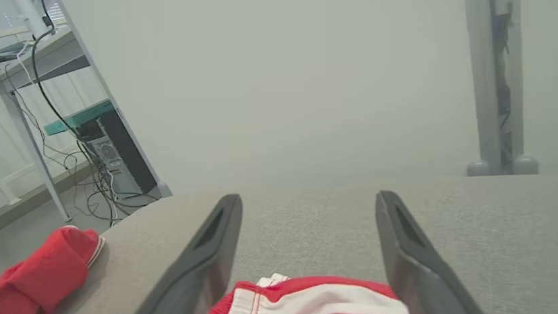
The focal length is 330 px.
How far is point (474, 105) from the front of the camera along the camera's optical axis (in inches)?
22.04

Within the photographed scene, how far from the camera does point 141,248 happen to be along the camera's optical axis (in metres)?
0.450

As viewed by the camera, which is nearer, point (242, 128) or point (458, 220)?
point (458, 220)

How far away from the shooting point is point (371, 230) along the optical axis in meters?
0.310

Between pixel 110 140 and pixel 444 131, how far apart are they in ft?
5.347

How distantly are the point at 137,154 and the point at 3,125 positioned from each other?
1.233 meters

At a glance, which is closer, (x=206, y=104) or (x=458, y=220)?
(x=458, y=220)

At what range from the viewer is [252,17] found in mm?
695

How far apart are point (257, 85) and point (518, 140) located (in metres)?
0.532

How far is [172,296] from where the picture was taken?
0.229 ft

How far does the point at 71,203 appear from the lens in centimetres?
219.0

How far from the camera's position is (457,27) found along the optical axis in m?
0.520

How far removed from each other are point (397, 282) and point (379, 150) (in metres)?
0.635

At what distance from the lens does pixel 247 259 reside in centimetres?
33.6

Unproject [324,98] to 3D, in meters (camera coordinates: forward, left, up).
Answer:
(0.697, -0.095, 0.120)

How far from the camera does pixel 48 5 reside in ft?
3.936

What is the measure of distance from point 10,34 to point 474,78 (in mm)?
2883

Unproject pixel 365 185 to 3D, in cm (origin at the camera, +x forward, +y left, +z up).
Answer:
(41.4, -10.9, -3.6)

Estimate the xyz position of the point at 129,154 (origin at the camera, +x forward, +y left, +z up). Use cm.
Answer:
(183.9, 79.7, 0.8)

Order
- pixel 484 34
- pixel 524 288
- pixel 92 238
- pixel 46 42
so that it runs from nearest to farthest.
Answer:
1. pixel 524 288
2. pixel 92 238
3. pixel 484 34
4. pixel 46 42

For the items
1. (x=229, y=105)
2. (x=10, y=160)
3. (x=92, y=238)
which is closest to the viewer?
(x=92, y=238)

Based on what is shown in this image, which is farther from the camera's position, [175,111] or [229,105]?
[175,111]
